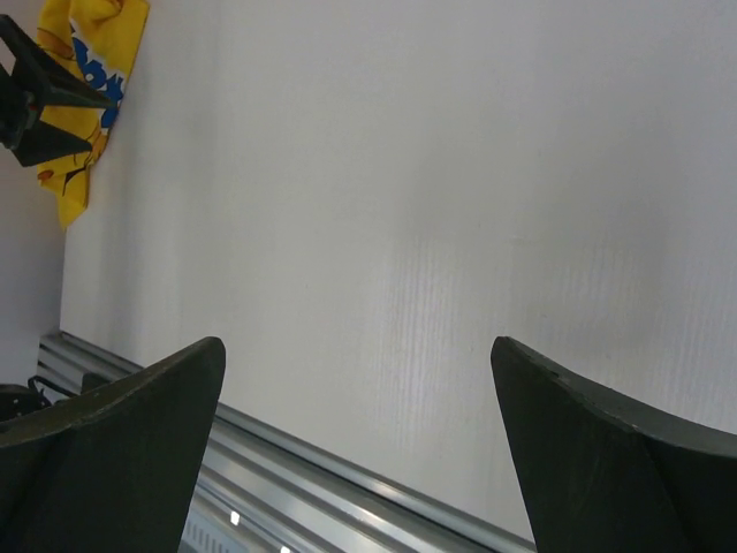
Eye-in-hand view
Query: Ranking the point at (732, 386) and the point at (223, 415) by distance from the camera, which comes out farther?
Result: The point at (223, 415).
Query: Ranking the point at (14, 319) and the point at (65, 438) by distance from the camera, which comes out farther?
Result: The point at (14, 319).
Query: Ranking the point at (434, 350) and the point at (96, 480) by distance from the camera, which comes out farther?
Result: The point at (434, 350).
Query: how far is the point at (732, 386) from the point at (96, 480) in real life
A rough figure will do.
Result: About 0.25 m.
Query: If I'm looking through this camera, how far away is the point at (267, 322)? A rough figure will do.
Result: About 0.39 m.
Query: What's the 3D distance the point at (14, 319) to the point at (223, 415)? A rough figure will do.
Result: About 0.52 m.
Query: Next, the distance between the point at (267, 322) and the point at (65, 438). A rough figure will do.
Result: About 0.33 m.
